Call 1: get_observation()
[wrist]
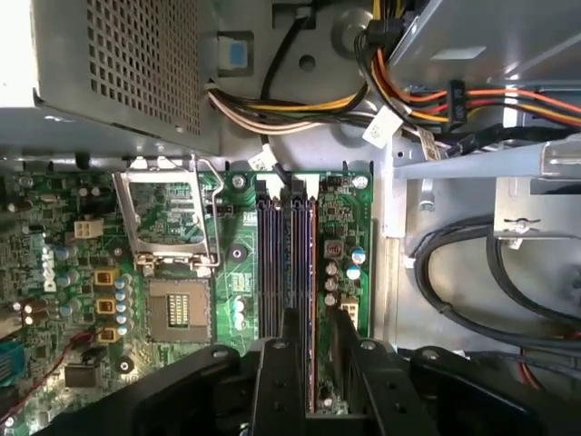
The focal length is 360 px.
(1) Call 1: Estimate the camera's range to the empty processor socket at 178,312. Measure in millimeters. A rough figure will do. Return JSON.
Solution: {"estimate_mm": 223}
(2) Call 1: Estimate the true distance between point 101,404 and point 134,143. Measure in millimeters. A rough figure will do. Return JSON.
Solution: {"estimate_mm": 99}
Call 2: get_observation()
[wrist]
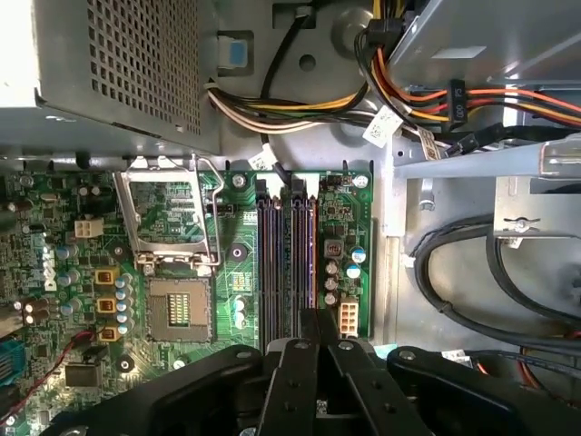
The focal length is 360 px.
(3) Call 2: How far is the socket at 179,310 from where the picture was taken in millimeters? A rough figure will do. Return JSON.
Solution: {"estimate_mm": 224}
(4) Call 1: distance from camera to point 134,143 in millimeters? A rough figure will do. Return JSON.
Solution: {"estimate_mm": 145}
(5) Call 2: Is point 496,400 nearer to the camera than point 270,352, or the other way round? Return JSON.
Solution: {"estimate": "point 496,400"}
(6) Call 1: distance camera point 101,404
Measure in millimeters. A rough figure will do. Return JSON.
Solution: {"estimate_mm": 81}
